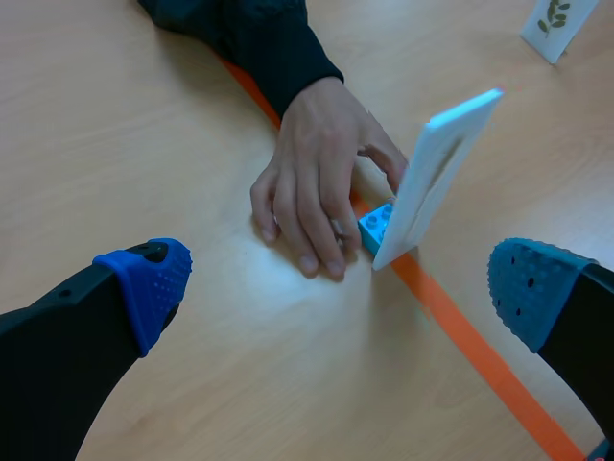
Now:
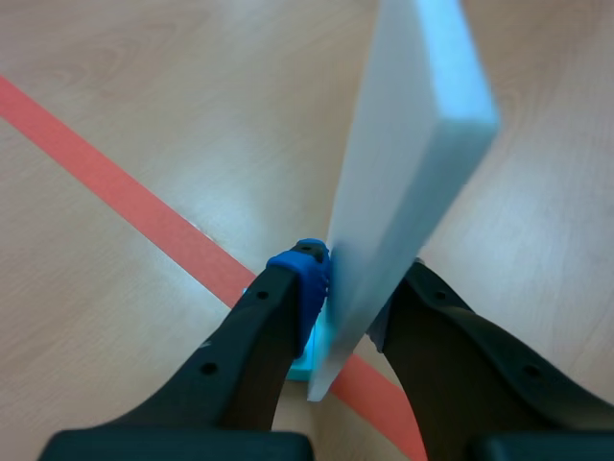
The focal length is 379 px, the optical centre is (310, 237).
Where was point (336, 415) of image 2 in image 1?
[403, 286]
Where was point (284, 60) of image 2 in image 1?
[420, 85]
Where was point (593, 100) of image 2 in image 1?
out of view
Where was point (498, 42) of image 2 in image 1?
[586, 98]
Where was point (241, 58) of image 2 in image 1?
[392, 78]
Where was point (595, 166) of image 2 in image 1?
out of view
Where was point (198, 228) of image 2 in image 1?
hidden
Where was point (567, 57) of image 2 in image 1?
out of view
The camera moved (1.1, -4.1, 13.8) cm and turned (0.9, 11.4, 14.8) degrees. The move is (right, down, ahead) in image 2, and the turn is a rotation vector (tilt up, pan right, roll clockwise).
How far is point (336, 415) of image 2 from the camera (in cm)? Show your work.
Same point in image 1: (403, 286)
Lens distortion: small
Corrected for the turn = (403, 286) rotated by (-0.9, -11.4, -14.8) degrees = (336, 275)
Disparity in y = 275 − 415 = -140 px
Pixels from centre = 275 − 237 = 38 px
Depth = (focal length × move down − pixels from centre × move ahead) ÷ disparity = (379 × (-4.1) − 38 × 13.8) ÷ (-140) = (-1553.9 − 524.4) ÷ (-140) = -2078.3 ÷ (-140) = 14.8 cm
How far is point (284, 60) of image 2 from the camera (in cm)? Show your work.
Same point in image 1: (420, 85)
Lens distortion: small
Corrected for the turn = (420, 85) rotated by (-0.9, -11.4, -14.8) degrees = (302, 83)
Disparity in y = 83 − 60 = 23 px
Pixels from centre = 83 − 237 = -154 px
Depth = (focal length × move down − pixels from centre × move ahead) ÷ disparity = (379 × (-4.1) − (-154) × 13.8) ÷ 23 = (-1553.9 − (-2125.2)) ÷ 23 = 571.3 ÷ 23 = 24.8 cm
